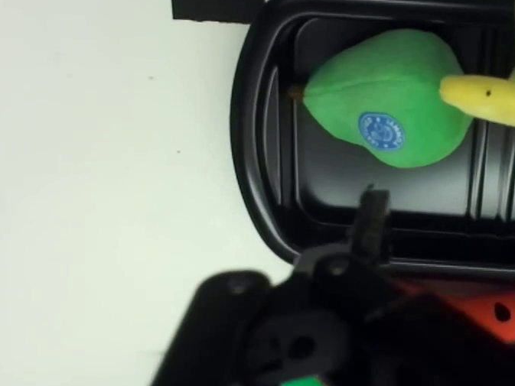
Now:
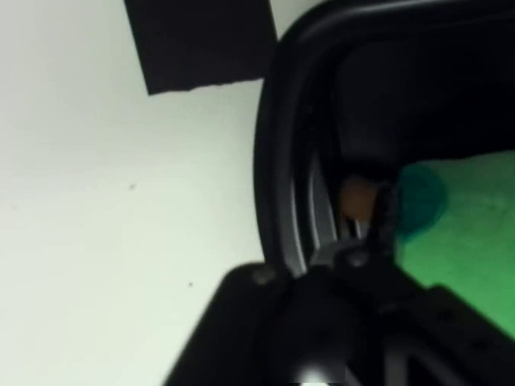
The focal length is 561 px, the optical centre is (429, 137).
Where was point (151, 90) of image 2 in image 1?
[175, 16]
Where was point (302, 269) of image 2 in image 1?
[254, 153]
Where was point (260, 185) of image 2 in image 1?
[236, 93]
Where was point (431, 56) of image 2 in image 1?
[365, 32]
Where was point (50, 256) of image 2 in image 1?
[85, 113]
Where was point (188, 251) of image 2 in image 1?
[180, 129]
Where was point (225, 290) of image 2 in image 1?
on the gripper
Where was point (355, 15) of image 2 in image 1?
out of view
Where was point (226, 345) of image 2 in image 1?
on the gripper
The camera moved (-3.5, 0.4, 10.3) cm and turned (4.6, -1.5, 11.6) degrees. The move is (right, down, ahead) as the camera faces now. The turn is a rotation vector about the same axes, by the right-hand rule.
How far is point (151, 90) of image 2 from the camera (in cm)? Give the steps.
Same point in image 1: (175, 16)
Lens distortion: small
With the camera's turn undone = (175, 16) rotated by (-4.6, 1.5, -11.6) degrees = (181, 114)
Parallax in x = 181 − 151 = 30 px
Pixels from centre = 181 − 429 = -248 px
Depth = (focal length × move right − pixels from centre × move ahead) ÷ parallax = (561 × (-3.5) − (-248) × 10.3) ÷ 30 = (-1963.5 − (-2554.4)) ÷ 30 = 590.9 ÷ 30 = 19.7 cm
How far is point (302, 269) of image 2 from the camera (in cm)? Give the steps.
Same point in image 1: (254, 153)
Lens distortion: small
With the camera's turn undone = (254, 153) rotated by (-4.6, 1.5, -11.6) degrees = (280, 231)
Parallax in y = 231 − 269 = -38 px
Pixels from centre = 231 − 137 = 94 px
Depth = (focal length × move down − pixels from centre × move ahead) ÷ parallax = (561 × 0.4 − 94 × 10.3) ÷ (-38) = (224.4 − 968.2) ÷ (-38) = -743.8 ÷ (-38) = 19.6 cm
